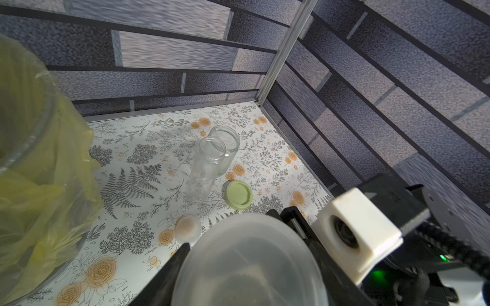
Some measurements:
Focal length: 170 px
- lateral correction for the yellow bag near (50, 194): left
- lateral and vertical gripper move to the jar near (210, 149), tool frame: left: 0.070 meters, down: 0.053 meters
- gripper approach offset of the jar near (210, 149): 0.226 meters
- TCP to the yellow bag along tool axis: 0.050 meters
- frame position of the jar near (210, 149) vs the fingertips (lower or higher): higher
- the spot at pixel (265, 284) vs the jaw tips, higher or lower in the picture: lower
